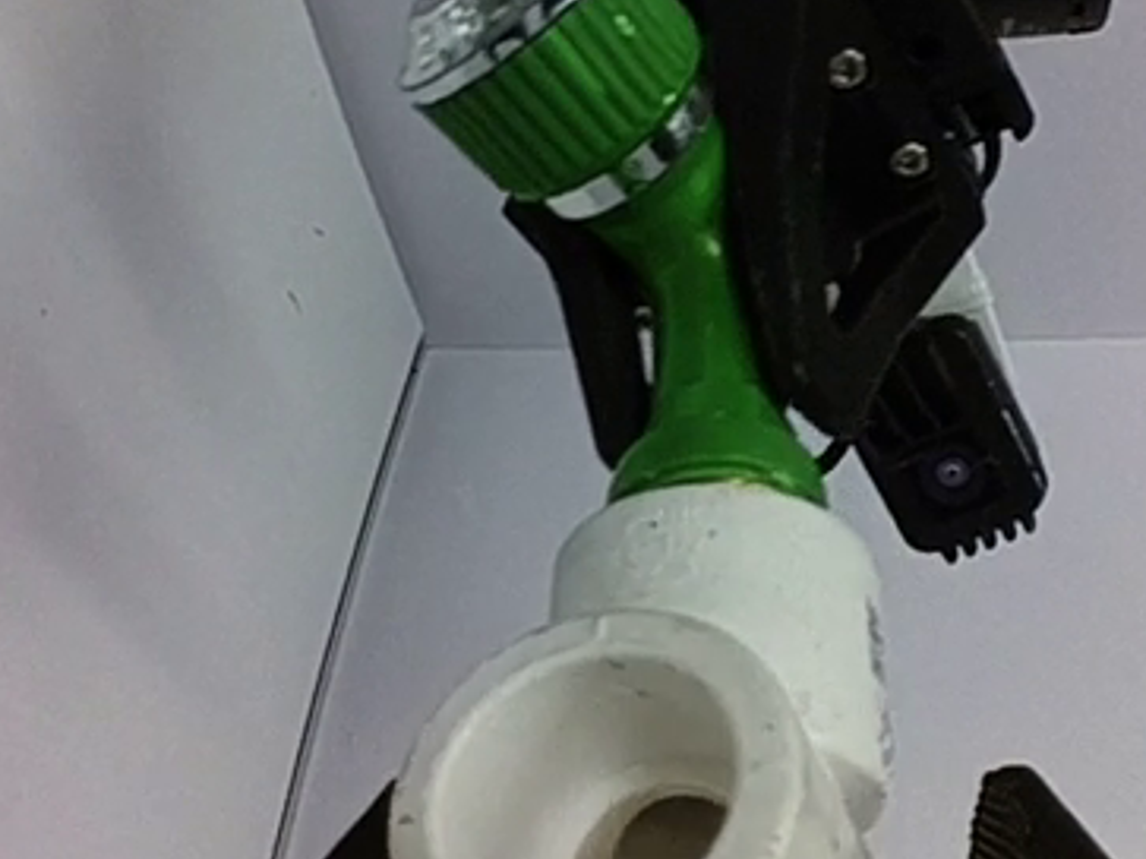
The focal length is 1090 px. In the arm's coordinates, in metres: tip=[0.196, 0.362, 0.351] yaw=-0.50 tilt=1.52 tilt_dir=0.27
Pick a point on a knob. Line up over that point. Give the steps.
Knob: at (544, 52)
Spot straight below the gripper: (739, 815)
Offset right in the picture ≈ 0.013 m (measured in the arm's xy plane; from this camera angle, the point appears left of the landing spot)
Offset up in the picture ≈ 0.087 m
Picture right, in the arm's axes = (cos(yaw), sin(yaw)) = (cos(-0.50), sin(-0.50)) = (0.878, -0.479)
Picture up, in the arm's axes = (-sin(yaw), cos(yaw)) = (0.479, 0.878)
Move = offset right · picture right + offset up · picture up = 0.013 · (0.878, -0.479) + 0.087 · (0.479, 0.878) = (0.053, 0.070) m
New position = tip + move = (0.196, 0.362) + (0.053, 0.070) = (0.249, 0.432) m
Length of the move = √(0.053² + 0.070²) = 0.088 m
Lined up already (within 0.02 m)? 0.088 ≥ 0.02, so no
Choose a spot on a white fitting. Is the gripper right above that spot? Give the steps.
White fitting: at (677, 680)
Spot straight below the gripper: (739, 815)
Offset right in the picture ≈ -0.018 m
Offset up in the picture ≈ 0.014 m
Picture right, in the arm's axes = (cos(yaw), sin(yaw)) = (cos(-0.50), sin(-0.50)) = (0.878, -0.479)
Picture up, in the arm's axes = (-sin(yaw), cos(yaw)) = (0.479, 0.878)
Move = offset right · picture right + offset up · picture up = -0.018 · (0.878, -0.479) + 0.014 · (0.479, 0.878) = (-0.009, 0.021) m
New position = tip + move = (0.196, 0.362) + (-0.009, 0.021) = (0.187, 0.383) m
Length of the move = √((-0.009)² + 0.021²) = 0.023 m
Lined up (within 0.02 m)? 0.023 ≥ 0.02, so no
